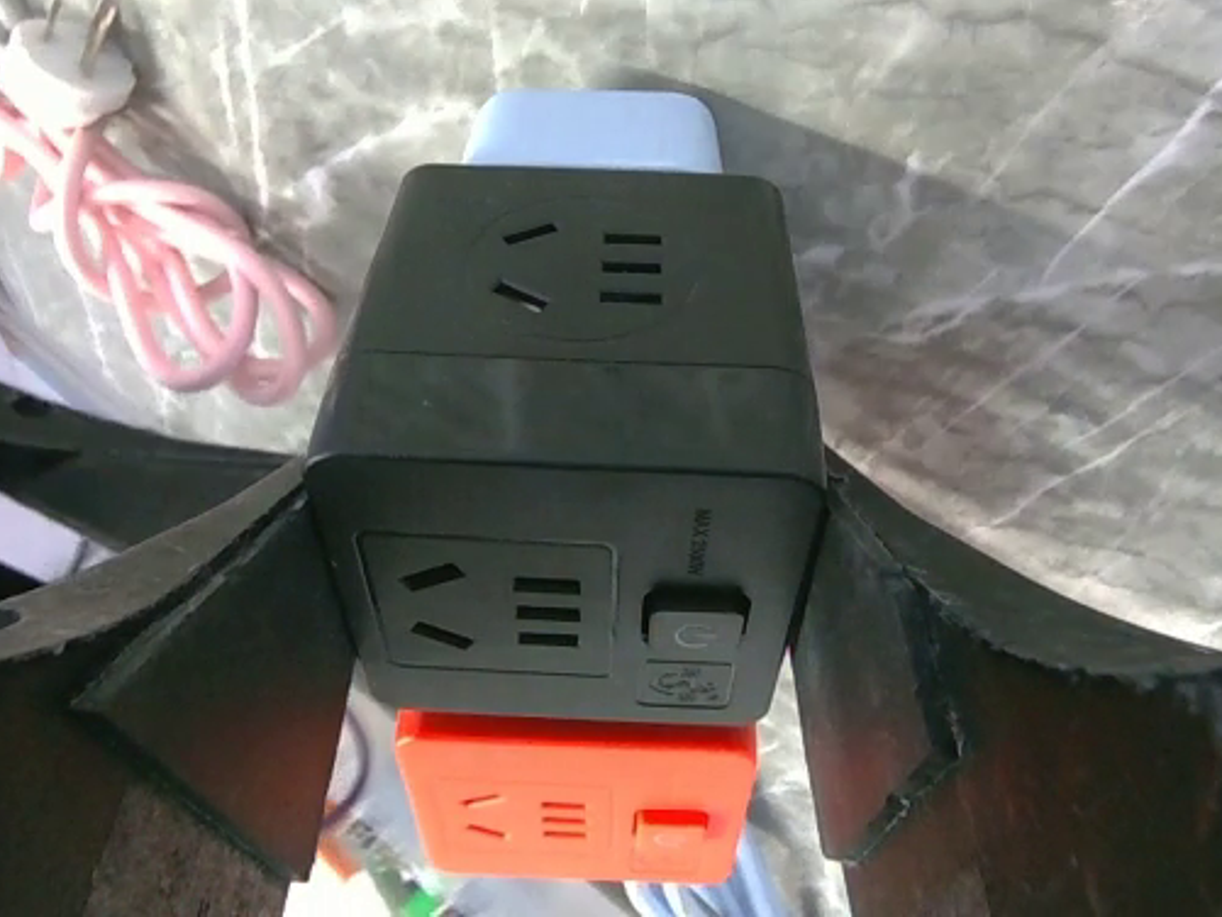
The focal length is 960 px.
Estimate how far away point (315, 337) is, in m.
0.32
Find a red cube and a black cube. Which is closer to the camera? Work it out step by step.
Red cube: pixel (579, 798), depth ≈ 16.0 cm
Black cube: pixel (569, 454), depth ≈ 10.7 cm
Depths: 10.7 < 16.0
Closer to the camera: black cube
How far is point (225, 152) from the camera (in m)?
0.30
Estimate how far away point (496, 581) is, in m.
0.12
